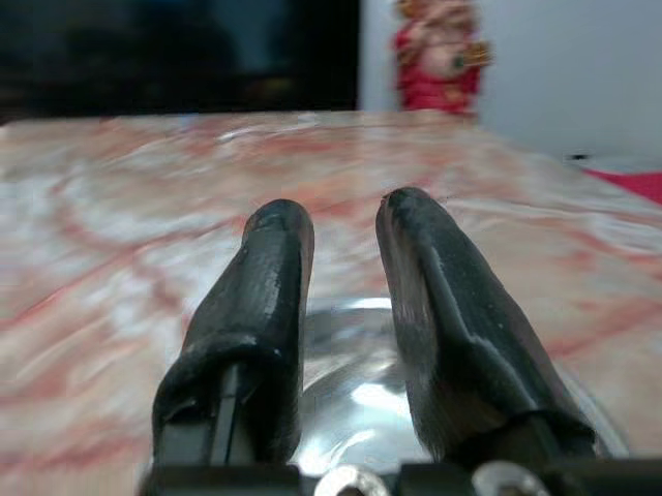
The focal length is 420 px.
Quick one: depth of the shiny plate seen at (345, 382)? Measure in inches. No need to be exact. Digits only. 8
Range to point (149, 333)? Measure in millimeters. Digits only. 264
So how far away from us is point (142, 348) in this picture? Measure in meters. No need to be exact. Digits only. 0.25
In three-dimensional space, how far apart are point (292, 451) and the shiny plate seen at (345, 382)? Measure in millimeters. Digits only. 136
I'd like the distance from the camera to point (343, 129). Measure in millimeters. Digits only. 840
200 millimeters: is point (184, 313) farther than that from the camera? Yes
